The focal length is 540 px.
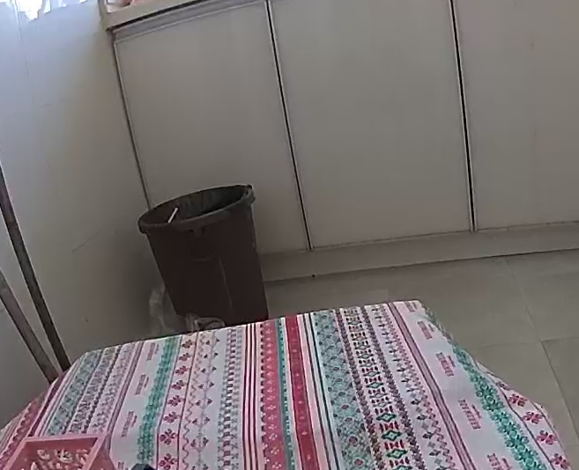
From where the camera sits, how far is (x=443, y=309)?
1116 millimetres

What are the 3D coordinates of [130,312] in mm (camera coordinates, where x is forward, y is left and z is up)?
(1217, 371, -169)

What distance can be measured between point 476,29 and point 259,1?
19.08 inches

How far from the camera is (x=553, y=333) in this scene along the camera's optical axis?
931 millimetres

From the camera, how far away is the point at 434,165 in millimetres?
1223

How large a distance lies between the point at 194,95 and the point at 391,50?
467 millimetres

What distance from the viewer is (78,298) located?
1.03m

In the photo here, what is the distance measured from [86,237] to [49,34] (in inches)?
17.36

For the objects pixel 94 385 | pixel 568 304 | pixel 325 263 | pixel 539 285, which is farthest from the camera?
pixel 325 263

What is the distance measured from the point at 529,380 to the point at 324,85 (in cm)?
76.8

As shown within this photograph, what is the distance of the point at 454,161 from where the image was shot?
1210 millimetres

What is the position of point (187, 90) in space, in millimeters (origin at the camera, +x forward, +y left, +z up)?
(1266, 252, 350)

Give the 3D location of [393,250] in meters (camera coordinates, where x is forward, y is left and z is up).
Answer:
(1.320, -0.254, -0.037)

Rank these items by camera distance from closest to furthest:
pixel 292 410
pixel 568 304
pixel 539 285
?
pixel 292 410 < pixel 568 304 < pixel 539 285

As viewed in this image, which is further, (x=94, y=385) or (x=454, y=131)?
(x=454, y=131)

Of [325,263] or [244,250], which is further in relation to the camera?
[325,263]

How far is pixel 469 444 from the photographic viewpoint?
378 millimetres

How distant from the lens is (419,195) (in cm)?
125.5

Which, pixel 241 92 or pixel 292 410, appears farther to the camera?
pixel 241 92

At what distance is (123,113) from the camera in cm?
130.3

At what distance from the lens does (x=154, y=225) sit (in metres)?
1.10

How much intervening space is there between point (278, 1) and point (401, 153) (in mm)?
455

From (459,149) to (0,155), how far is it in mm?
958
